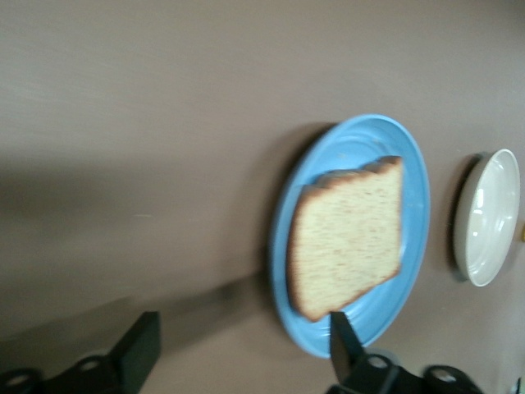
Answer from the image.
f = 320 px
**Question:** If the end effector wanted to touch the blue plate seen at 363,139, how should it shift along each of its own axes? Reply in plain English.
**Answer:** Measured from the fingertips in the gripper's frame, the blue plate seen at 363,139 lies 0.093 m right, 0.104 m up and 0.113 m forward.

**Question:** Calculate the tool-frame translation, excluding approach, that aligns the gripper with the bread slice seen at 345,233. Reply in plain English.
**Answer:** The alignment correction needed for the bread slice seen at 345,233 in the gripper frame is 0.071 m right and 0.030 m up.

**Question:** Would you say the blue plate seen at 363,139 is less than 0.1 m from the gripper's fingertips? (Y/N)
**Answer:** N

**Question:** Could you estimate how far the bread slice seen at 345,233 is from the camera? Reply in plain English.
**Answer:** Seen from the camera, the bread slice seen at 345,233 lies at a depth of 0.240 m.

